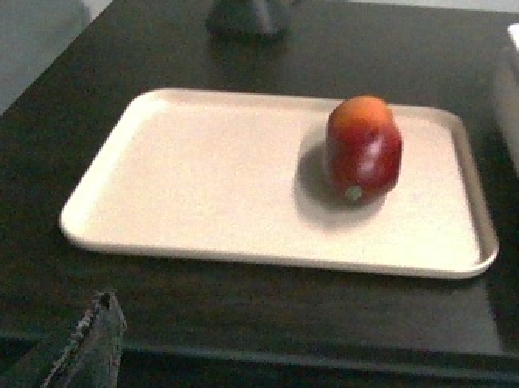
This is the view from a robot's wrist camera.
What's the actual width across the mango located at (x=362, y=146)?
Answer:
Side to side, the width of the mango located at (x=362, y=146) is about 5.6 centimetres.
